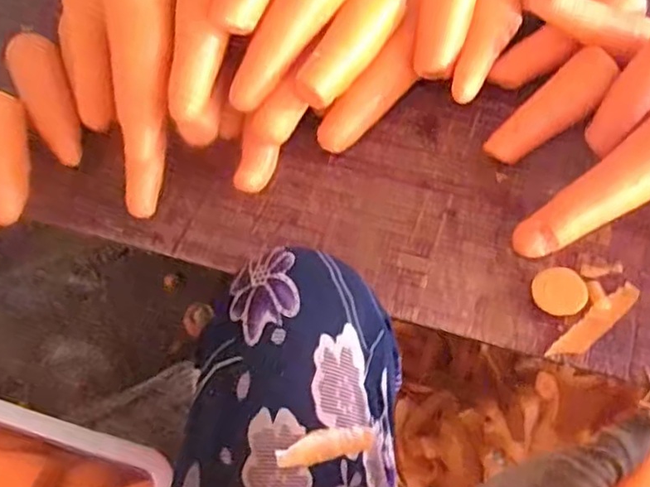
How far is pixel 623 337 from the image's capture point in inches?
17.37

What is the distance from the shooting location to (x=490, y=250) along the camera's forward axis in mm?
505

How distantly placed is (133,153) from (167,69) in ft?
0.243

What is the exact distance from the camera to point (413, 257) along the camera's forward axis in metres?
0.512

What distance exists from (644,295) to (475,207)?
6.15 inches

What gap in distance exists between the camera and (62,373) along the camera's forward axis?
934mm

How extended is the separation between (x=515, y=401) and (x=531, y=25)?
345 millimetres

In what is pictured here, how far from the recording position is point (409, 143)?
0.576m

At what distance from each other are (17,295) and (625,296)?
84.5 centimetres

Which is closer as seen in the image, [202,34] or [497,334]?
[497,334]

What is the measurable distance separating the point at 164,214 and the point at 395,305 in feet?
0.716

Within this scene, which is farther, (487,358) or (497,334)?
(487,358)

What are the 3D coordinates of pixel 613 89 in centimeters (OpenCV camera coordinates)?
(24.7, -13.1, 51.1)

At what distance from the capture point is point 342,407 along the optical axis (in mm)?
364

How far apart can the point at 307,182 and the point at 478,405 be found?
254mm

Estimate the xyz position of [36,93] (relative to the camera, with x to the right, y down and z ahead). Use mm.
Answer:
(-247, -129, 612)

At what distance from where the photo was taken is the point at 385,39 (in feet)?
1.824

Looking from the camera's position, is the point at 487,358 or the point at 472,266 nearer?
the point at 472,266

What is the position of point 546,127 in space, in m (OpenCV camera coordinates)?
(0.195, -0.100, 0.530)

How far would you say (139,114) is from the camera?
1.804 ft

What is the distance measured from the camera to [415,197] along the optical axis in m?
0.544
